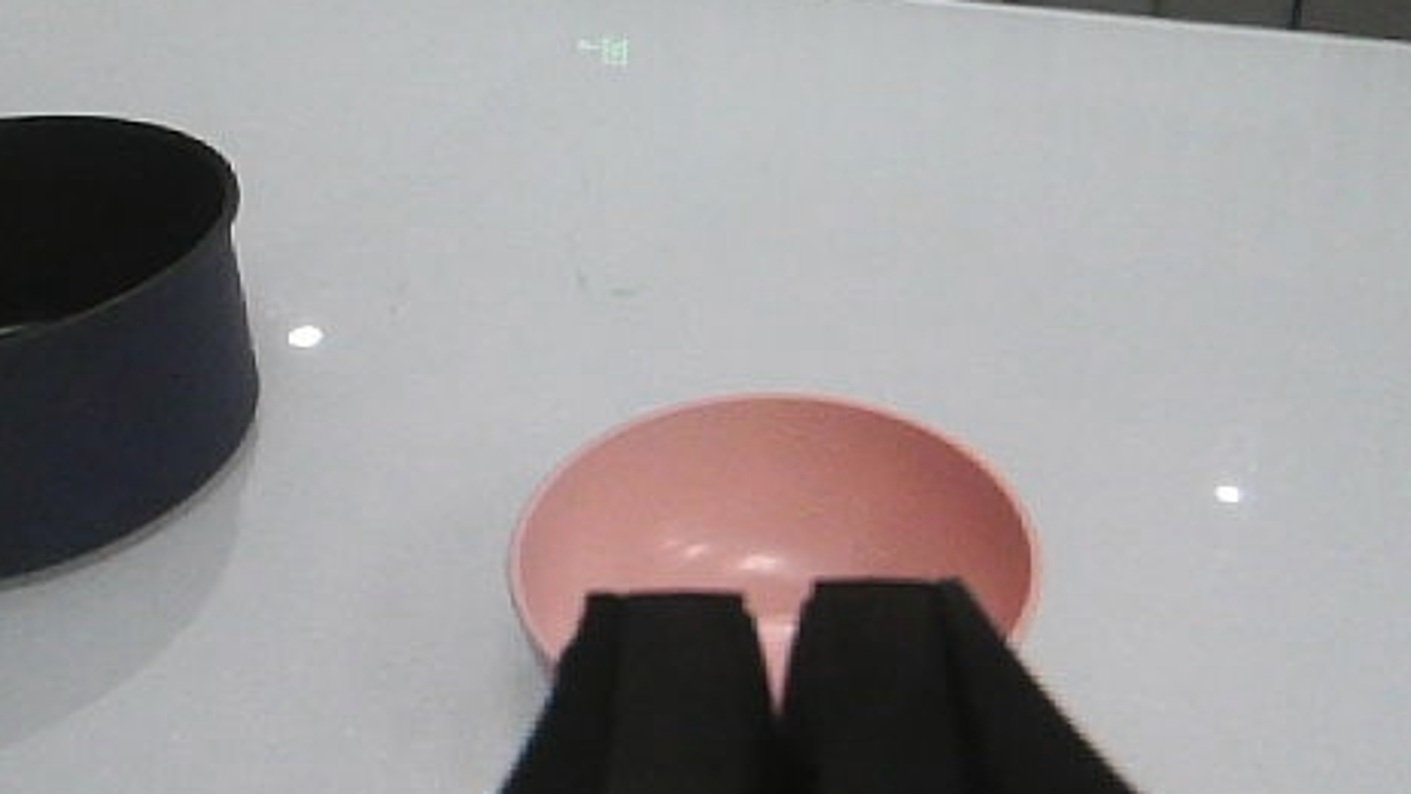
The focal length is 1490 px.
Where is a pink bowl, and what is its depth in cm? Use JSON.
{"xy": [755, 494], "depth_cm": 43.5}
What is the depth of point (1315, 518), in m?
0.479
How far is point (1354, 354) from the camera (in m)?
0.564
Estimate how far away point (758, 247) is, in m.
0.640
